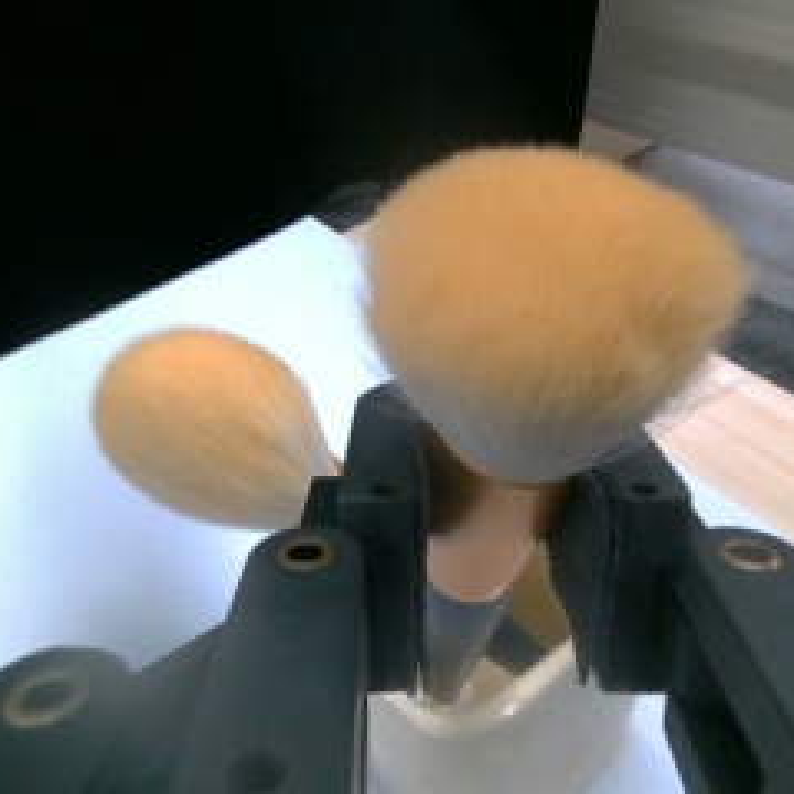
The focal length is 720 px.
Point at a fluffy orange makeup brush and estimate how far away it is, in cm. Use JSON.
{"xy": [206, 431], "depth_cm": 14.3}
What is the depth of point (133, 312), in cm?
45.8
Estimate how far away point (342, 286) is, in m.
0.46
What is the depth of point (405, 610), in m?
0.08
